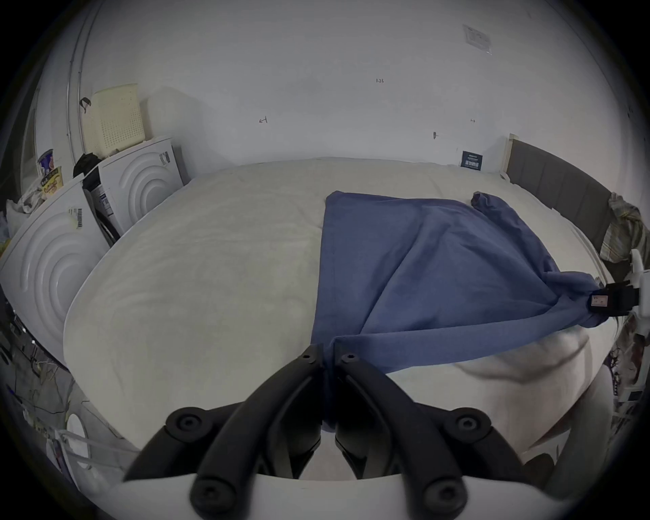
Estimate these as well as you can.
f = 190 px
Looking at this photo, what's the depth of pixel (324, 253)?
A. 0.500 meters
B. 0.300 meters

B. 0.300 meters

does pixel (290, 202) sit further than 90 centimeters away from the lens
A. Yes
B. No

B. No

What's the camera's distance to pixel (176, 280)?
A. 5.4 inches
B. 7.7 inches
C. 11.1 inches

C. 11.1 inches

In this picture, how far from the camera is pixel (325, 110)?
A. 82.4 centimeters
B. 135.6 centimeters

A. 82.4 centimeters

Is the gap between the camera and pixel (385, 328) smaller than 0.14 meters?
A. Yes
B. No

B. No

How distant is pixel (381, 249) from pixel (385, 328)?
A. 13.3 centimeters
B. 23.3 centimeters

A. 13.3 centimeters

